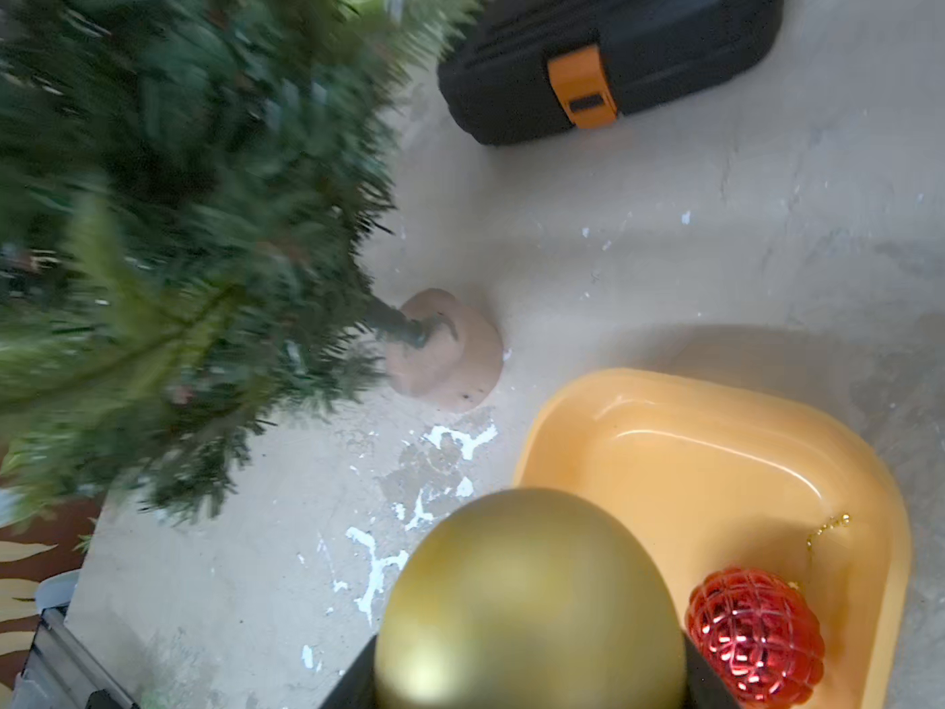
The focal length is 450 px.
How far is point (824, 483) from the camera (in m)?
0.220
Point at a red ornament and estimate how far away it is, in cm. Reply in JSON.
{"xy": [752, 623], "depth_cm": 18.9}
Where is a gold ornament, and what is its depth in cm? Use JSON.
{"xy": [532, 665], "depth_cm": 6.7}
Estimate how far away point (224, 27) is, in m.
0.120
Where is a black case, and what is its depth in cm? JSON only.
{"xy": [676, 45], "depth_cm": 28.3}
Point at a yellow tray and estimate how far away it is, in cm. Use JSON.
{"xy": [721, 468], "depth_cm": 25.1}
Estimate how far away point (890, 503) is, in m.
0.166
